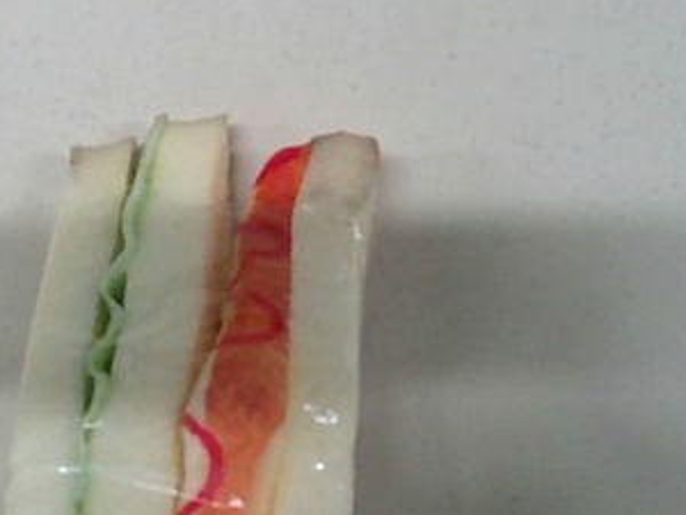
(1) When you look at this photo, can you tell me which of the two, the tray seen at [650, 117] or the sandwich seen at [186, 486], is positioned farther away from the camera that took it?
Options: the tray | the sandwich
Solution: the tray
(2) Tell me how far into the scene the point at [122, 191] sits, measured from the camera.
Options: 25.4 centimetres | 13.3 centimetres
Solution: 13.3 centimetres
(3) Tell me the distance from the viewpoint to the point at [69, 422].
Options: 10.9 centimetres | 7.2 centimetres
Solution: 10.9 centimetres
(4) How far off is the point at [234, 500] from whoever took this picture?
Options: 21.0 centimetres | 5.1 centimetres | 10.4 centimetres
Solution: 10.4 centimetres
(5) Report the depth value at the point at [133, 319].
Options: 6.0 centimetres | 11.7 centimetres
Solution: 11.7 centimetres
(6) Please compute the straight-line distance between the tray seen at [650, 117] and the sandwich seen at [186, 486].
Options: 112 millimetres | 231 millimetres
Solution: 112 millimetres
